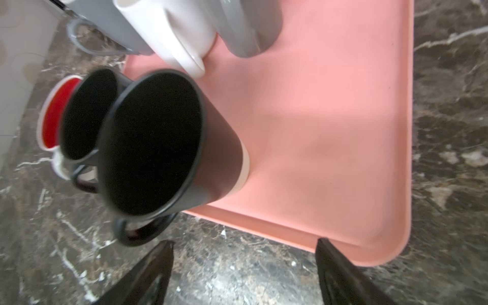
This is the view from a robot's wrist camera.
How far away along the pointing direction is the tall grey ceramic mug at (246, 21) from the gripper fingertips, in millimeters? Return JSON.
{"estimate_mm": 96}
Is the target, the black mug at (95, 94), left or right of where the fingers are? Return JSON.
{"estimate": "left"}
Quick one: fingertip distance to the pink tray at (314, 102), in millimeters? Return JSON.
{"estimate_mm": 144}
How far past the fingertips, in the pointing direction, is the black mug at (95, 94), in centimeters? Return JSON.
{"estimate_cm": 11.3}
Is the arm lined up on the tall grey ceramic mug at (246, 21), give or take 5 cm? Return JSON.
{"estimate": false}
